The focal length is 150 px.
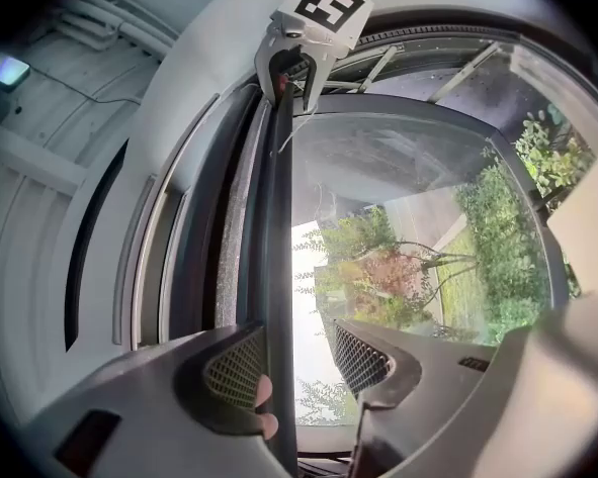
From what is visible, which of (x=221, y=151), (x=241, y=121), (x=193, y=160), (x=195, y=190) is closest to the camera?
(x=195, y=190)

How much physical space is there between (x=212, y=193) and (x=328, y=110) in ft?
1.255

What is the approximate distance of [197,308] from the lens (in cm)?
12.2

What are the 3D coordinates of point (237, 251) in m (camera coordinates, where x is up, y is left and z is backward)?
(-0.010, 0.054, -0.129)

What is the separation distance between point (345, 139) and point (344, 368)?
0.451 meters

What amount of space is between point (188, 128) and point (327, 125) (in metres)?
0.336

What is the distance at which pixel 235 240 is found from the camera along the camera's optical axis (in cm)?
13.0

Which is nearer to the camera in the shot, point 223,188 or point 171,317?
point 171,317

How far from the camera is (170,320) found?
0.109 m

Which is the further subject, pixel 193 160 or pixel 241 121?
pixel 193 160

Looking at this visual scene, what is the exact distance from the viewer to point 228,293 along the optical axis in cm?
11.7

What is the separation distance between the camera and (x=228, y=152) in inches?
7.51

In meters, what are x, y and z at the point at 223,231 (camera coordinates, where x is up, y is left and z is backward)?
(0.007, 0.076, -0.147)

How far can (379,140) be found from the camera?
1.130 feet

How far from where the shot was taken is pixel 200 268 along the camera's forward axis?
5.35 inches

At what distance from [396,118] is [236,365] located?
0.583 meters

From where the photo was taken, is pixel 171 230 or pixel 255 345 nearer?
pixel 255 345

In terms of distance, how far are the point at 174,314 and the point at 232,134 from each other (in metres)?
0.249

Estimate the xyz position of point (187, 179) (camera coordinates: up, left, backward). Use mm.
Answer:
(278, 512, -602)

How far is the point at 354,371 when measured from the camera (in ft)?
0.254

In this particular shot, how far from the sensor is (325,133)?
0.362 meters

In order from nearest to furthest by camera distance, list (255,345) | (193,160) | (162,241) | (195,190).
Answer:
(255,345), (195,190), (193,160), (162,241)

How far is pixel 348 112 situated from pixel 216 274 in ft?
1.575
